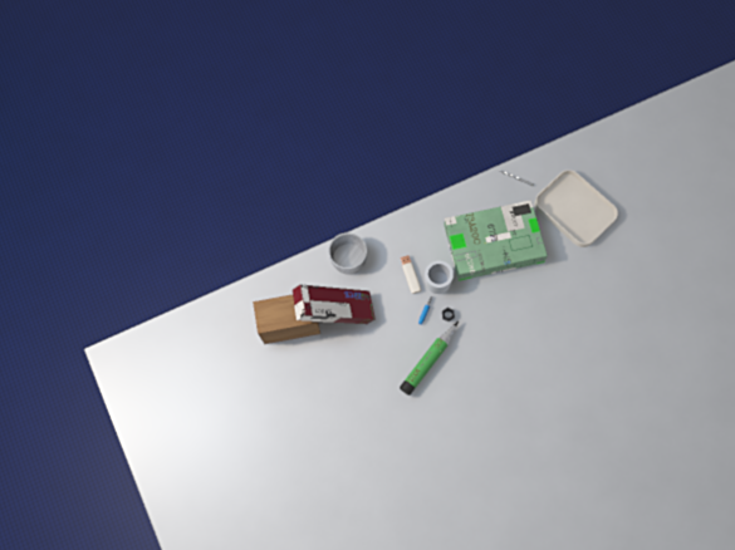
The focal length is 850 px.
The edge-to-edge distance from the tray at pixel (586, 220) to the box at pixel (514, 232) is 0.9 cm.
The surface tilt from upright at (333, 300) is 50 deg.
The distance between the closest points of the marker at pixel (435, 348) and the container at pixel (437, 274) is 4.4 cm.
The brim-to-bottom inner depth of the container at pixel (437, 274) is 2.6 cm.
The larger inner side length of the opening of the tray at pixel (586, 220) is 9.6 cm.
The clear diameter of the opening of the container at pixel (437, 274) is 2.9 cm.
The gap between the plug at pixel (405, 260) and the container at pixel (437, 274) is 0.8 cm.
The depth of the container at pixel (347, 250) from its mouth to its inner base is 2.7 cm.
